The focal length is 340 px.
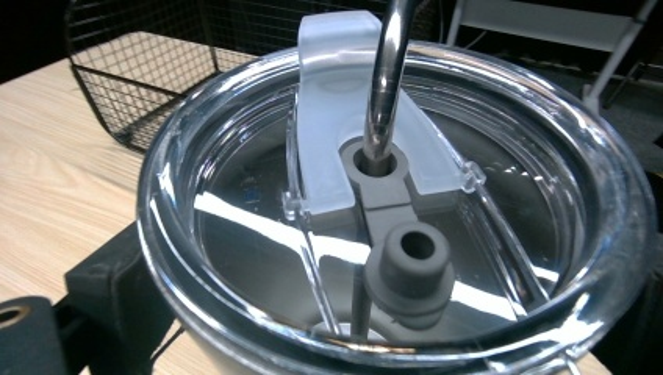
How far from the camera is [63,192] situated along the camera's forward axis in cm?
39.0

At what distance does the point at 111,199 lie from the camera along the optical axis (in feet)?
1.246

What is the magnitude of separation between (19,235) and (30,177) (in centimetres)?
10.0

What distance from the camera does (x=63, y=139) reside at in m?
0.464

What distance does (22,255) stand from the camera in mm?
326

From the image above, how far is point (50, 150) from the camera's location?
0.444 m

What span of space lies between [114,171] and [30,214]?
0.093 meters

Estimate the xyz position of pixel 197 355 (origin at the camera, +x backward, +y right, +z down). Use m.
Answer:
(-0.264, -0.104, 0.132)

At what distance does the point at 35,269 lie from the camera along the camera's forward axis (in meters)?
0.314

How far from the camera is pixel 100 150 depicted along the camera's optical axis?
446 millimetres

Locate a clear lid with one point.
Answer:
(258,235)

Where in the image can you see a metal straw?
(387, 71)

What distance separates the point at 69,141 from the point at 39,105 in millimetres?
137

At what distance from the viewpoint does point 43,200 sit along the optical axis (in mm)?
380

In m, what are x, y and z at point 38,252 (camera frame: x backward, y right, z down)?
(-0.328, -0.284, 0.064)

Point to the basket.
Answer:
[133, 71]
